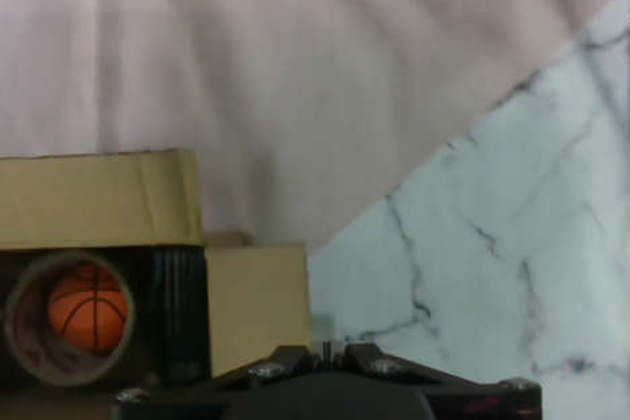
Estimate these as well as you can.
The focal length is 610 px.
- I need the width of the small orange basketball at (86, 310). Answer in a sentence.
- Side to side, the width of the small orange basketball at (86, 310) is about 0.053 meters.
